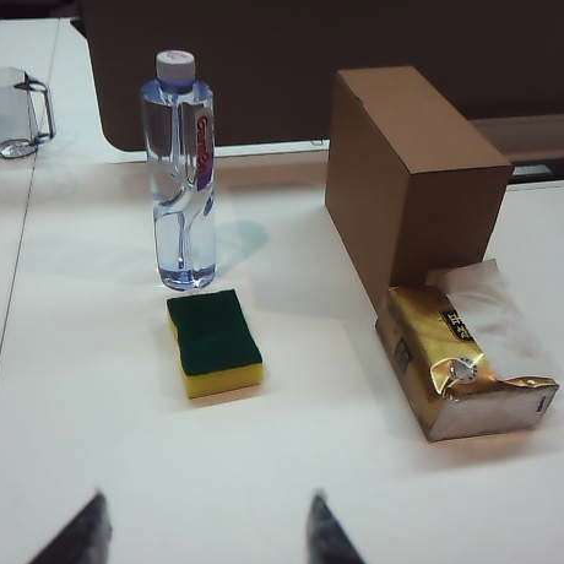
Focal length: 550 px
Q1. Suppose the robot's fingers can barely span the cardboard box at column 416, row 180. Would they span the sponge?
A: no
B: yes
A1. B

Q2. In a Ken Burns effect going from the sponge to the tissue pack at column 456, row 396, does the view drift left or right?
A: right
B: left
A2. A

Q3. If a vertical line swept across the image from right to left, which would it hit last: the sponge or the tissue pack?
A: the sponge
B: the tissue pack
A3. A

Q4. When packing a bag, which of the cardboard box at column 416, row 180 or the sponge is the bulkier item to fit in?
A: the cardboard box
B: the sponge
A4. A

Q5. Which way should the camera pan to bring the cardboard box at column 416, row 180 to the middle of the frame: left or right?
A: right
B: left
A5. A

